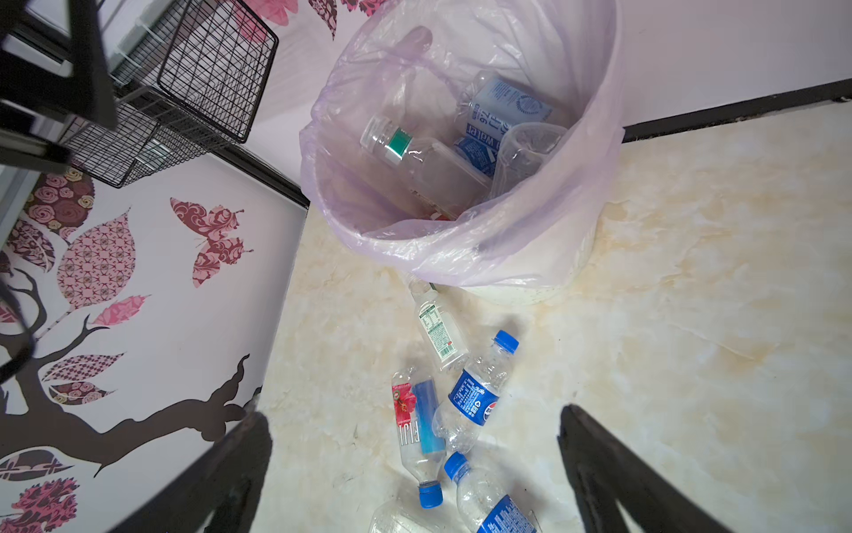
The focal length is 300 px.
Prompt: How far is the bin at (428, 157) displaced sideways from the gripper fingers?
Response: right by 0.021m

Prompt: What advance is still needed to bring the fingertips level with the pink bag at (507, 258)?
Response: 0.122m

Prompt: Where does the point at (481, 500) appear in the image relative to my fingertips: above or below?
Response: below

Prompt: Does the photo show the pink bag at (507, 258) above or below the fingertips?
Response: above

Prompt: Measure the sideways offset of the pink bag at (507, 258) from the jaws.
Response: right by 0.068m

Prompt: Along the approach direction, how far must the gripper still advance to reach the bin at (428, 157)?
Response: 0.276m

